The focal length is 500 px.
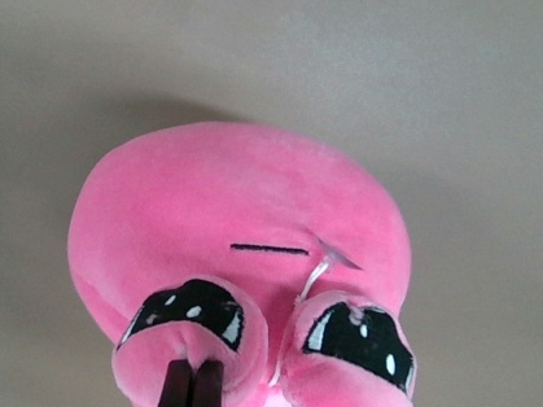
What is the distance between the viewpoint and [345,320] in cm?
17.8

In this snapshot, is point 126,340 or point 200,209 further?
point 200,209

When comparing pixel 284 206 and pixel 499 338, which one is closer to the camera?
pixel 284 206

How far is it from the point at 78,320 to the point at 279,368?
14.04 inches

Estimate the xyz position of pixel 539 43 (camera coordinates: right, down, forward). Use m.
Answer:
(0.218, -0.131, 0.428)

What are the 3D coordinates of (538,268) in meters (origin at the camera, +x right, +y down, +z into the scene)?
(0.244, 0.060, 0.480)

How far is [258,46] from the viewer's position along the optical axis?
41.7 cm

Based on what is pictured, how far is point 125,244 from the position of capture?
0.233 m

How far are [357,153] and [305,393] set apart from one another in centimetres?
30.4

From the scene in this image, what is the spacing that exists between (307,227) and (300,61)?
220 millimetres

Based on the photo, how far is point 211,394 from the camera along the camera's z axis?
13.5 centimetres

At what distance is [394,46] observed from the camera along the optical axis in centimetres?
42.2

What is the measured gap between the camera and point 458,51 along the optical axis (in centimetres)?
42.6

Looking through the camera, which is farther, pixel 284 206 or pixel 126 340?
pixel 284 206

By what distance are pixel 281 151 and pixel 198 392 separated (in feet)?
0.593

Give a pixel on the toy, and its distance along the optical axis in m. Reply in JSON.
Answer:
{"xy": [240, 241], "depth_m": 0.225}

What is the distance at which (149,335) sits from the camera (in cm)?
15.4

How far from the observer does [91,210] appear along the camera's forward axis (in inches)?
10.08
